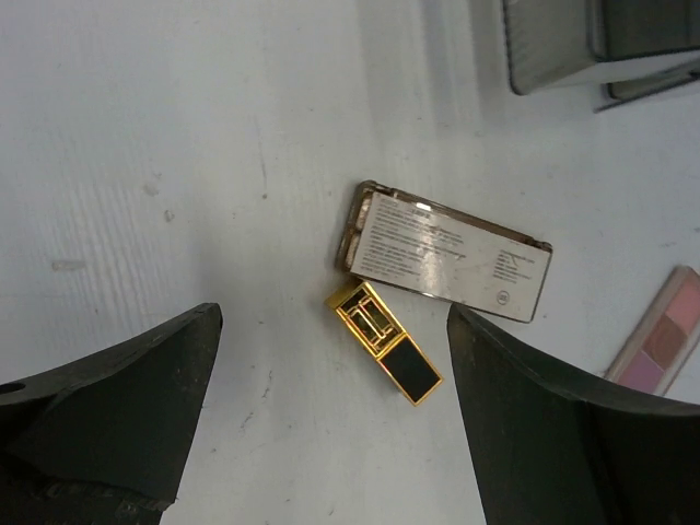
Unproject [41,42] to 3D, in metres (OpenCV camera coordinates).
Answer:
(-0.139, -0.102, 0.190)

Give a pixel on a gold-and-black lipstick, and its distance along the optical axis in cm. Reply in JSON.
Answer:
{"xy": [388, 342], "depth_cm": 22.7}

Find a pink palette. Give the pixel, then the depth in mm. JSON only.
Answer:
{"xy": [662, 334], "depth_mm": 300}

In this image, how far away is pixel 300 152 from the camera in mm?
226

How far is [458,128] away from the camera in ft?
0.820

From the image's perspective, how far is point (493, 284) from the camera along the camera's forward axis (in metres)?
0.253

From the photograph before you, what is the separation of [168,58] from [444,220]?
0.163 m

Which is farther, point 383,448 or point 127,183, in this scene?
point 383,448

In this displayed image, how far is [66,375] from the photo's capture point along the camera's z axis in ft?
0.275

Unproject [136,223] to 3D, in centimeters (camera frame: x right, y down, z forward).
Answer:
(-10.4, -2.2, 20.7)

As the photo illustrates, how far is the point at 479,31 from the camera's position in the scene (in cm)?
24.8

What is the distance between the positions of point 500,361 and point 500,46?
0.735ft

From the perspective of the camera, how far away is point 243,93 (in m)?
0.216

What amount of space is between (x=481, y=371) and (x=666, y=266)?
27.2cm

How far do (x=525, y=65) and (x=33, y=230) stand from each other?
0.235 metres

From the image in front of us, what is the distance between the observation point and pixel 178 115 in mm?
208

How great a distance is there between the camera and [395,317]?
22.7 cm

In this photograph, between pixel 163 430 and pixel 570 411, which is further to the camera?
pixel 163 430

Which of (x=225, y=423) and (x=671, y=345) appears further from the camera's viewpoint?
(x=671, y=345)
